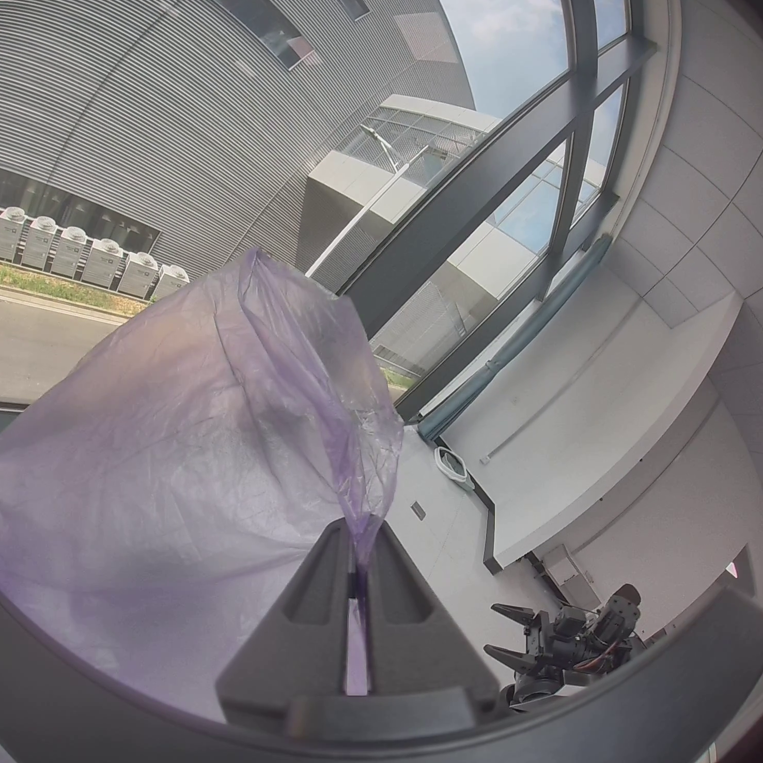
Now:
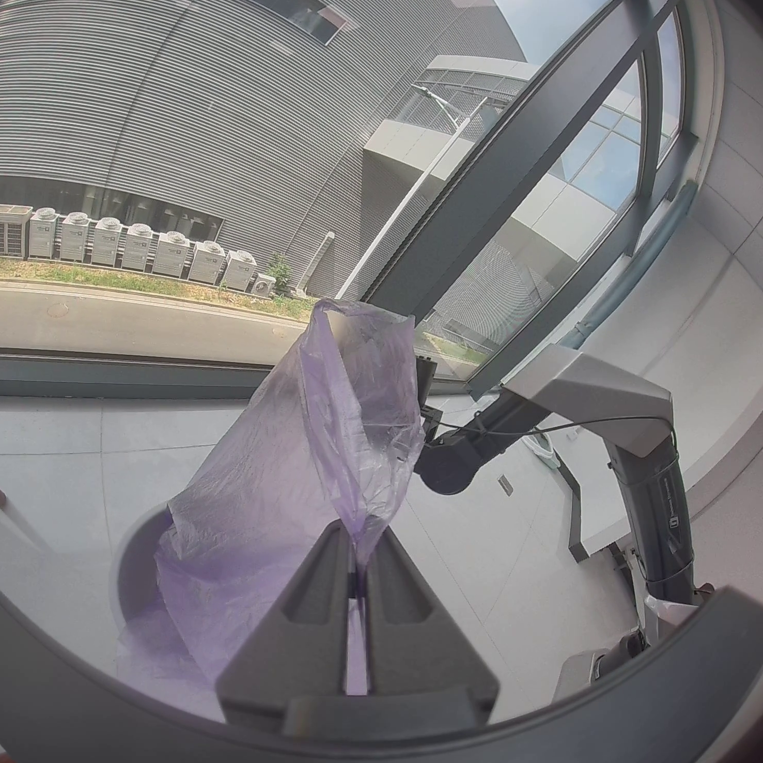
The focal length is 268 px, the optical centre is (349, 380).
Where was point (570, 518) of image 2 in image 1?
[485, 535]
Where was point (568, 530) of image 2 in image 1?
[483, 545]
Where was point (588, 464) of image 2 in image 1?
[501, 484]
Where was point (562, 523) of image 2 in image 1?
[478, 539]
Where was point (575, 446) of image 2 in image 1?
[488, 468]
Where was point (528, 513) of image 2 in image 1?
[441, 535]
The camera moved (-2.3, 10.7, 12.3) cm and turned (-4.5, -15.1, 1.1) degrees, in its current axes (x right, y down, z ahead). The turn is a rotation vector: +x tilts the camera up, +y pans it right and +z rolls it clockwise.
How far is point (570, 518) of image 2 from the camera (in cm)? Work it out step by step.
Match in image 1: (485, 535)
Lens distortion: too large to triangulate
Depth: about 157.1 cm
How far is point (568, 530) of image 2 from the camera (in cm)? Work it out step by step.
Match in image 1: (483, 545)
Lens distortion: too large to triangulate
Depth: about 141.8 cm
